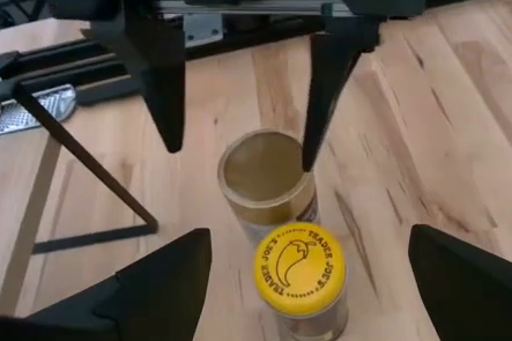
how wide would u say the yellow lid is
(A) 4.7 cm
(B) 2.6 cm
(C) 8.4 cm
(A) 4.7 cm
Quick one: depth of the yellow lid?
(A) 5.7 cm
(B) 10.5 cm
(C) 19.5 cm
(C) 19.5 cm
